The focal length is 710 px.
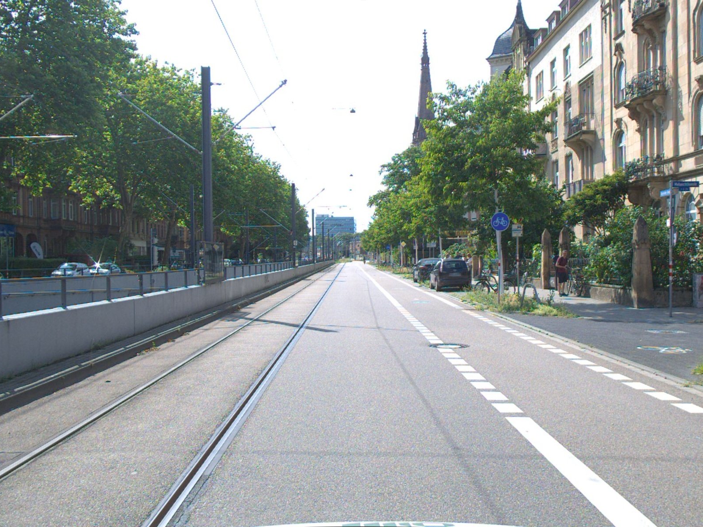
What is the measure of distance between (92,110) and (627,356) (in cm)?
3249

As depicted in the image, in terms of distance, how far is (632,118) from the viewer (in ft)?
114

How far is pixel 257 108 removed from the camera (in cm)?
2163

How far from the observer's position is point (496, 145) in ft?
77.2

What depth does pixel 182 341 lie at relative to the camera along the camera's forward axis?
13.8m

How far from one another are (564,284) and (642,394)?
19286 mm

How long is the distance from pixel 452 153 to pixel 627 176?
14.3m

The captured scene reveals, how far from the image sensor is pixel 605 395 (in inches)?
321

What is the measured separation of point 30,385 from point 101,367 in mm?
2025

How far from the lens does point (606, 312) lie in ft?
65.5

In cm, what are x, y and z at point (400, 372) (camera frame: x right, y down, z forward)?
(67, 144, 983)

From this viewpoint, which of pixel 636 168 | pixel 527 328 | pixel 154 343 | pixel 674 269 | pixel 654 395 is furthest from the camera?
pixel 636 168

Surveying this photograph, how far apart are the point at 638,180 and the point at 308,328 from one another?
2287cm

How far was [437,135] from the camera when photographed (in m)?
25.7

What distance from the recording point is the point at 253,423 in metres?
6.56

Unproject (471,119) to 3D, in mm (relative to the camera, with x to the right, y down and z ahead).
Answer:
(4025, -4614, 23723)

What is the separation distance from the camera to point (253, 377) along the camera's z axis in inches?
371

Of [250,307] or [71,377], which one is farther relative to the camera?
[250,307]

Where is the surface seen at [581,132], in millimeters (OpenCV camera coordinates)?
(13457, -7340, 41402)

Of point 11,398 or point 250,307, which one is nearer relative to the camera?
point 11,398

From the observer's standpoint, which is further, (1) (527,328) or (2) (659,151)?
(2) (659,151)

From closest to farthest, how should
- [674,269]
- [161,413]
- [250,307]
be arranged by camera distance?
[161,413] → [674,269] → [250,307]

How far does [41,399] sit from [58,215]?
75941 mm
